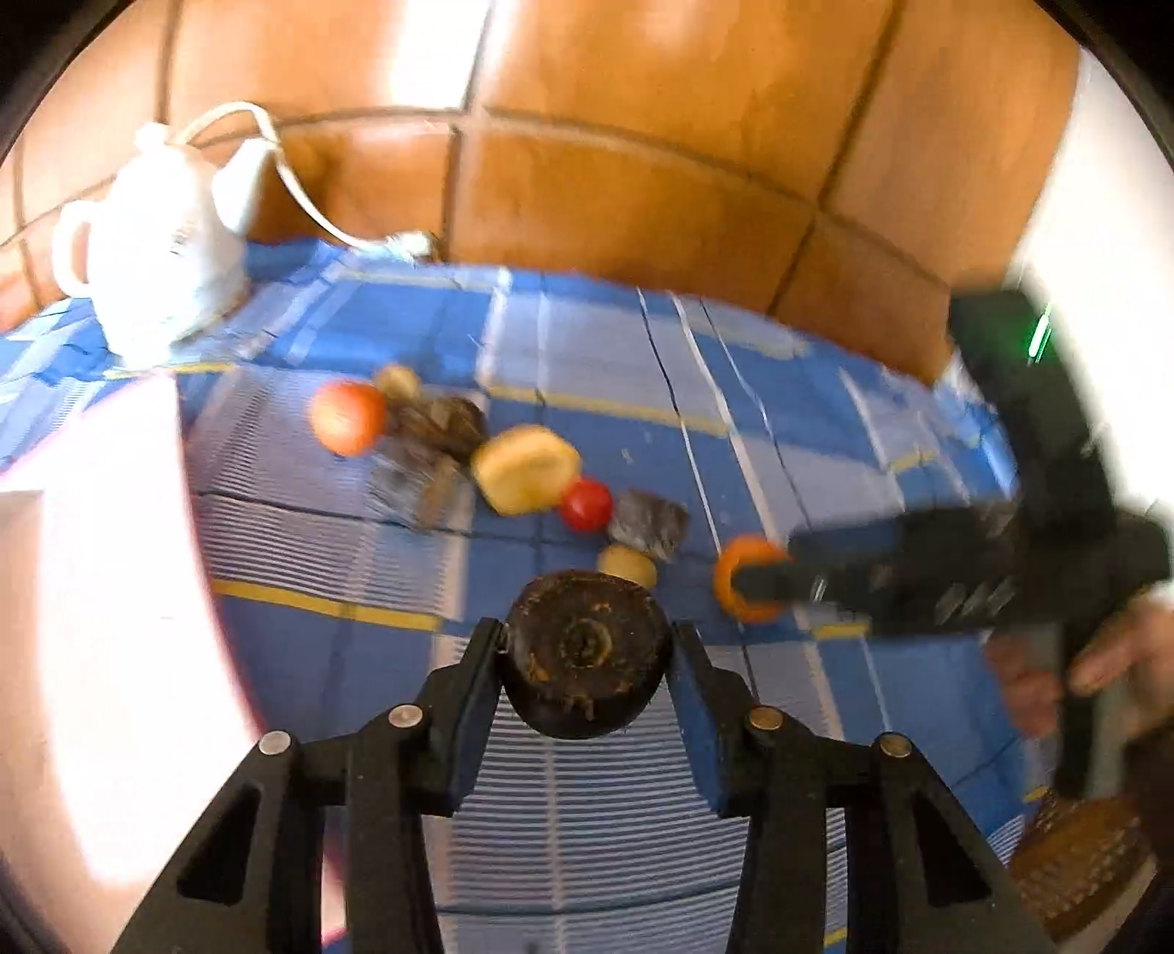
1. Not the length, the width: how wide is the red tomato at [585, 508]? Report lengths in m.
0.023 meters
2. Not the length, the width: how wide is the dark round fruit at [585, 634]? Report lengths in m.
0.038 meters
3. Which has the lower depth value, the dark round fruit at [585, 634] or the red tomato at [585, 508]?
the dark round fruit
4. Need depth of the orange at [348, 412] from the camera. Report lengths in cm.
18.7 centimeters
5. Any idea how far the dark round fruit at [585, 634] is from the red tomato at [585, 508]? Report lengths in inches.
4.1 inches
